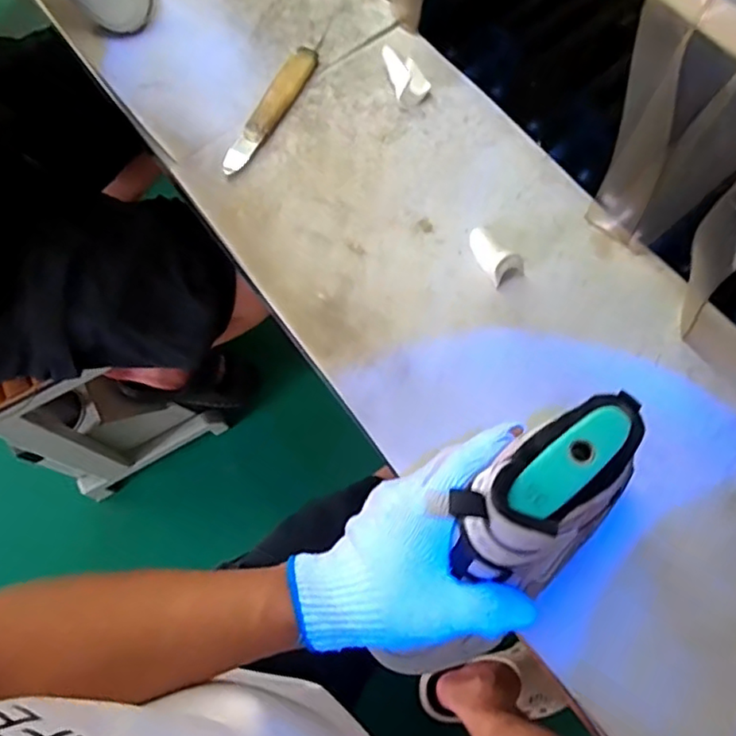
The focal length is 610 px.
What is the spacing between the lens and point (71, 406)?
1080mm

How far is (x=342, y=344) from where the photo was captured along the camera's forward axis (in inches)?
20.84

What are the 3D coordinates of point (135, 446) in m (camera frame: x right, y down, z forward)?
(-0.437, 0.147, 1.173)

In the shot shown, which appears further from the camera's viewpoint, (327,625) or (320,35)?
(320,35)

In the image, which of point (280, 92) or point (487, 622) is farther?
point (280, 92)

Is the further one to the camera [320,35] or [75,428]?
[75,428]

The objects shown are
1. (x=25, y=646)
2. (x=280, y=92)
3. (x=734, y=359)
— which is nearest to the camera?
(x=25, y=646)

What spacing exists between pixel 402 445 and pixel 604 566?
0.586ft

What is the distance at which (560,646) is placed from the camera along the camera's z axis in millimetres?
443

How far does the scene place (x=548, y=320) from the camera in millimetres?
528

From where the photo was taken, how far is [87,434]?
42.05 inches

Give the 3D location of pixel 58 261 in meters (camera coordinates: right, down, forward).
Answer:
(-0.345, -0.119, 0.691)

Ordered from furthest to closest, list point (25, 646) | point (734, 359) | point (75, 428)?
point (75, 428) > point (734, 359) > point (25, 646)

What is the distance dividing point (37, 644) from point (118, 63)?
579 mm

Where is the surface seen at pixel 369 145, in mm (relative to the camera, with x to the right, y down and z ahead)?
(2, -221, 599)

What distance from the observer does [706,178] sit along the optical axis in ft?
1.470

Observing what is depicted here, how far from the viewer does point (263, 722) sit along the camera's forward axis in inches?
13.30

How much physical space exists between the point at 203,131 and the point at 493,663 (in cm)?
90.3

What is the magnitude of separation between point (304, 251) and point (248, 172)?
106 mm

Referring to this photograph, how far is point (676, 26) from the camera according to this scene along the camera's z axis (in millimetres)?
380

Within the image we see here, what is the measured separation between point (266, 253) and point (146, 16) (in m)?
0.326

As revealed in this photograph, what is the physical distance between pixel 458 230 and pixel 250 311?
0.360 metres

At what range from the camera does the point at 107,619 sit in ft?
1.245
